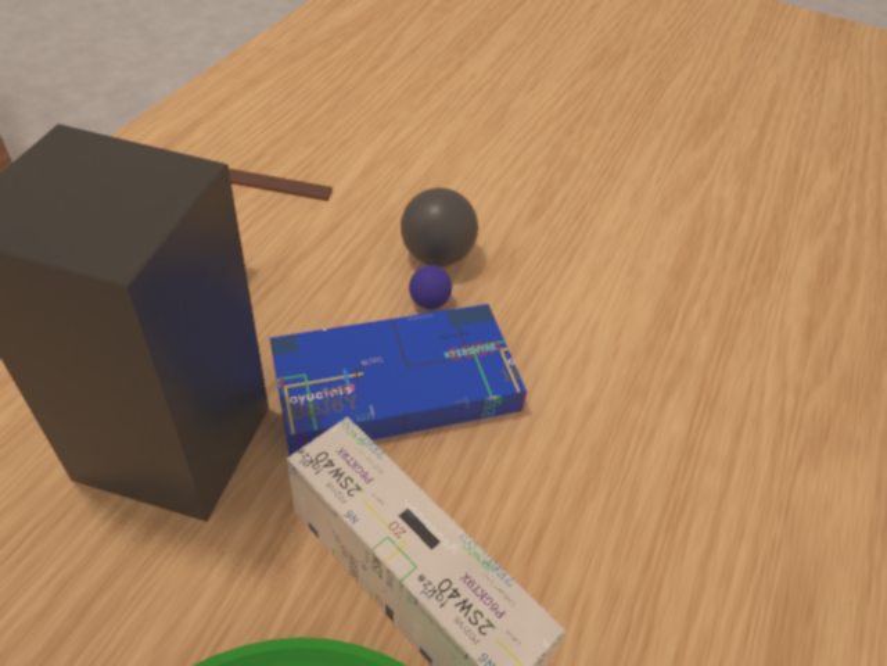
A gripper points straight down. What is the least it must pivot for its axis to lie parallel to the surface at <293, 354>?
Approx. 90 deg.

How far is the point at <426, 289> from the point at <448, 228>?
Approx. 4.6 centimetres.

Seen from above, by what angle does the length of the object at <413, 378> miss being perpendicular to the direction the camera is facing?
Approx. 16 deg.

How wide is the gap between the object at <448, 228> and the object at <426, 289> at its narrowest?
Approx. 0.7 centimetres.

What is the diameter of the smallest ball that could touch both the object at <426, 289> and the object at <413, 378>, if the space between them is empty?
Approx. 1.3 centimetres.

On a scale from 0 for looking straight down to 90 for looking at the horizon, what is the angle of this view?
Approx. 42 deg.

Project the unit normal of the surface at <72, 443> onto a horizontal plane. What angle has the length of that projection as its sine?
Approx. 90 deg.

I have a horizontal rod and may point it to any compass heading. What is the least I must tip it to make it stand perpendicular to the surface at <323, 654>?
Approx. 58 deg.

